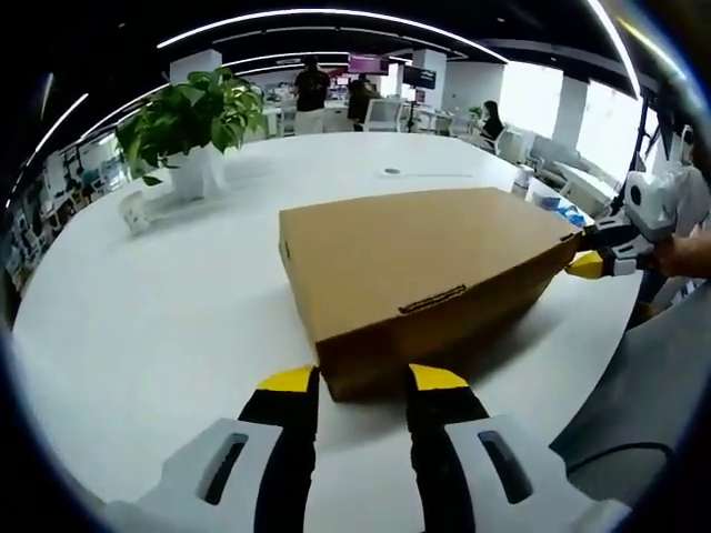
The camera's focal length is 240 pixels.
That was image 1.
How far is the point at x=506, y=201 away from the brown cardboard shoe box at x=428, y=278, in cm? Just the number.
18.0
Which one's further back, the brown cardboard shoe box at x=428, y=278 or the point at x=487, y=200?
point at x=487, y=200
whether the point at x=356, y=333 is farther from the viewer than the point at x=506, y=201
No.
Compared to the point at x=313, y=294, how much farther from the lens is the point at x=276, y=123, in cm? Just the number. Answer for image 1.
248.7
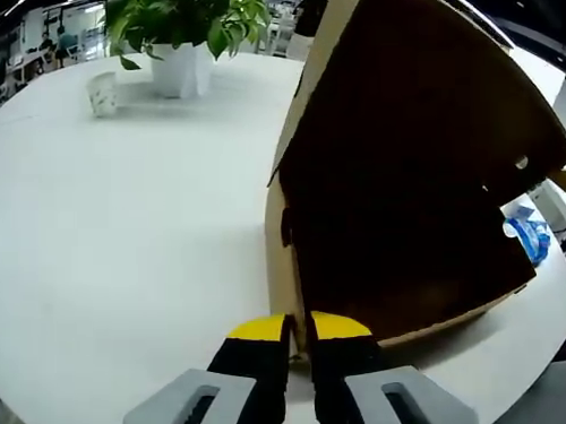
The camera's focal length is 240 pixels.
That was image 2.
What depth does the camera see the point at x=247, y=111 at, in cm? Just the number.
43.7
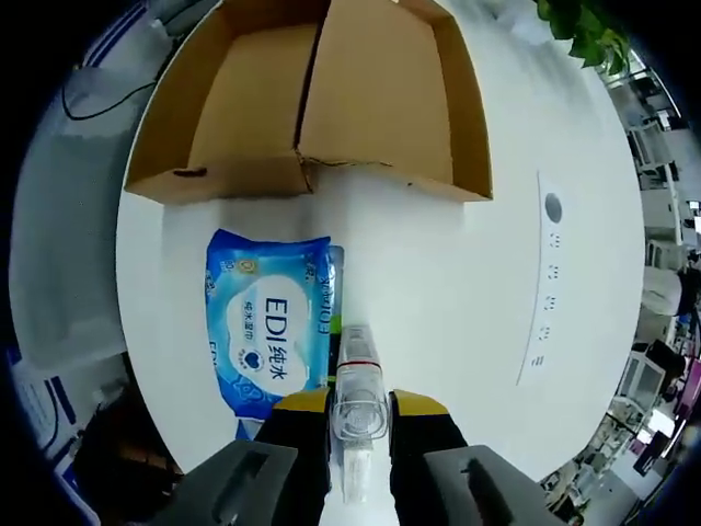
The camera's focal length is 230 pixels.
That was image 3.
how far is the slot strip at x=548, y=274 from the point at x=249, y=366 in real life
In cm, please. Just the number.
35.8
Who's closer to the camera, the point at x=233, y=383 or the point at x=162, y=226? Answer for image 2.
point at x=233, y=383
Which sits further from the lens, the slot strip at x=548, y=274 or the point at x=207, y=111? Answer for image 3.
slot strip at x=548, y=274
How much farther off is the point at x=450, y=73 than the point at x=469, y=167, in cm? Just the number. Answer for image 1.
410.6
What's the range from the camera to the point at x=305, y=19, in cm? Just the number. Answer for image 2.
193.1
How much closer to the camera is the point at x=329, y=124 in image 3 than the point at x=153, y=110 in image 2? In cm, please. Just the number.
28.1
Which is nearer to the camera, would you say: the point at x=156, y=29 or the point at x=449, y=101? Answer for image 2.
point at x=449, y=101
